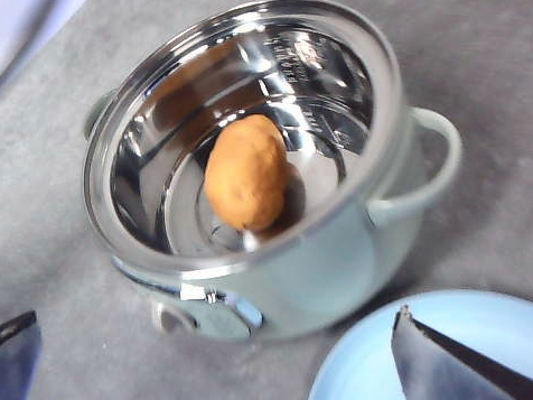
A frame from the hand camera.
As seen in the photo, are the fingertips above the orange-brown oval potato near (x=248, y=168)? no
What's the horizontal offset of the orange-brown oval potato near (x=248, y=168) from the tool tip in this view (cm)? right 2.2 cm
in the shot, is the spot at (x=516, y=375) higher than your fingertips no
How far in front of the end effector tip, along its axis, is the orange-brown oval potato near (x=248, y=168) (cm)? approx. 24.1 cm
